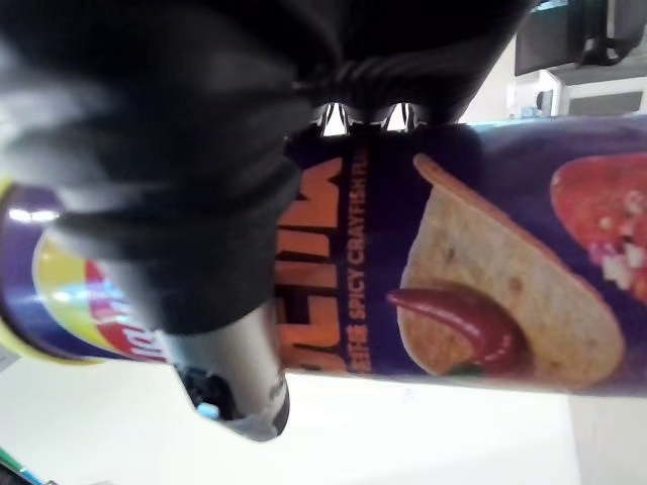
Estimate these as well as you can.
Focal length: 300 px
Operator: Seen from the camera, which is farther off, the spot at column 456, row 322 or the spot at column 254, row 146?
Robot: the spot at column 456, row 322
Operator: If I'm looking through this camera, how far away is the spot at column 465, row 349?
Robot: 0.074 metres
Operator: how far is it the spot at column 456, row 322 to the spot at column 254, row 146
Robot: 0.060 metres
Operator: Measure the spot at column 465, row 349 to the spot at column 207, row 75, straight line.
Robot: 0.077 metres
Operator: Please estimate how far the spot at column 376, row 64 lies from the spot at column 468, row 89.
Robot: 0.026 metres
Operator: Say which is nearer to the lens: the spot at column 468, row 89 or the spot at column 207, row 75.
Robot: the spot at column 207, row 75
